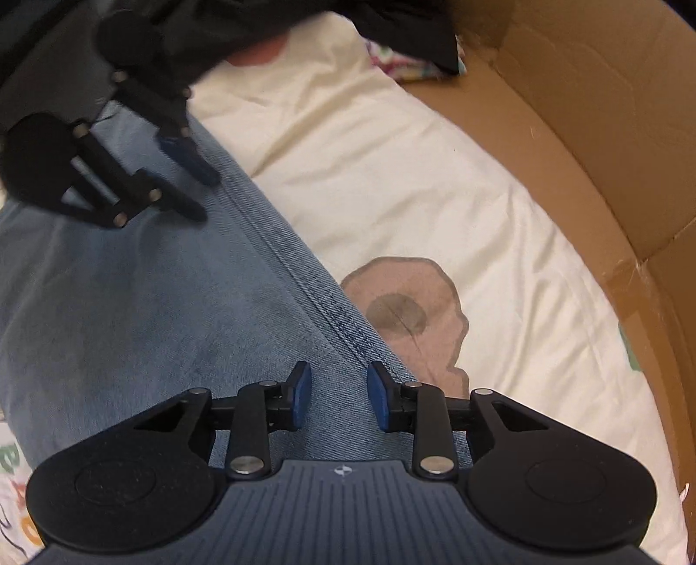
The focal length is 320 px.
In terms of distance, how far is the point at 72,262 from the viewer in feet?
0.577

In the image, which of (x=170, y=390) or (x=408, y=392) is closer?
(x=408, y=392)

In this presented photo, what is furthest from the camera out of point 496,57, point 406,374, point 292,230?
point 496,57

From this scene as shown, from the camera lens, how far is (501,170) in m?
0.203

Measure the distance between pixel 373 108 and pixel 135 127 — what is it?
0.203 metres

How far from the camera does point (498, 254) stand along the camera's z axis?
0.174 m

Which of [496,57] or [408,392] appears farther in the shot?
[496,57]

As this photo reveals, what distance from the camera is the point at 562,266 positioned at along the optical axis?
0.565 ft

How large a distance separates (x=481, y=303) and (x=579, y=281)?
79 mm

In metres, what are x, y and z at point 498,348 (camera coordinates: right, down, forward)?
(0.080, 0.028, 0.155)

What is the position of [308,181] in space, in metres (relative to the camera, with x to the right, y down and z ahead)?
(-0.023, -0.071, 0.193)

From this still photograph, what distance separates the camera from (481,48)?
11.47 inches

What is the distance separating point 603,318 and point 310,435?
193 millimetres

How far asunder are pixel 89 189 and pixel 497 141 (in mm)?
295

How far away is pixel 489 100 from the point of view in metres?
0.263

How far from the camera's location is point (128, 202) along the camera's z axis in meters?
0.129

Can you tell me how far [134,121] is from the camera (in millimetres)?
213

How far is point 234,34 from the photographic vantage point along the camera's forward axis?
185mm

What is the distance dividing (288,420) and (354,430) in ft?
0.198

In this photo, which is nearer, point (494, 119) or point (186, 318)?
point (186, 318)

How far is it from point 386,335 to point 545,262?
0.110 meters

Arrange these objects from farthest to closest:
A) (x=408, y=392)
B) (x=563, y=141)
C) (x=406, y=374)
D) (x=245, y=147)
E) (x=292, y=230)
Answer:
(x=563, y=141)
(x=245, y=147)
(x=292, y=230)
(x=406, y=374)
(x=408, y=392)

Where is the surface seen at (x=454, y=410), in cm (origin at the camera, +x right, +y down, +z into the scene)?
(3.2, 3.3, 8.6)
